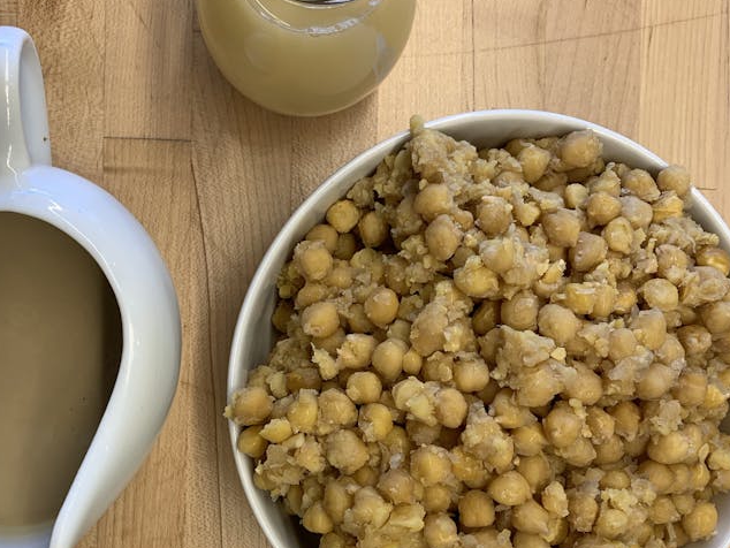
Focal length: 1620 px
<question>how far away is the pale yellow liquid near 298,31 from the camera in this shot
A) 28 cm
B) 17 cm
C) 47 cm</question>
<answer>C) 47 cm</answer>
<question>How far back from the lens is the pitcher handle near 9,100?
A) 10 cm
B) 82 cm
C) 20 cm
D) 41 cm</question>
<answer>D) 41 cm</answer>
